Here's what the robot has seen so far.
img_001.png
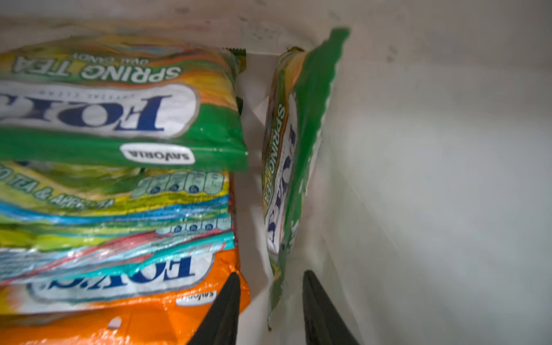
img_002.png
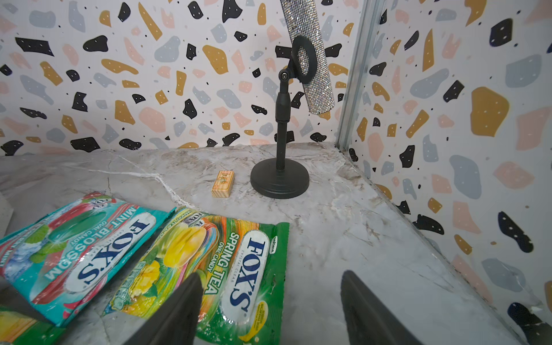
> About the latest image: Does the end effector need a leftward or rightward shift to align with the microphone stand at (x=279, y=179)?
Right
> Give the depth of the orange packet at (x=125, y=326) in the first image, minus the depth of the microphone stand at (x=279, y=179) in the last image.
-24.8 cm
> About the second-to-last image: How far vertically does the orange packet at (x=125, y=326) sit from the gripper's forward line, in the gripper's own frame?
Down: 2.6 cm
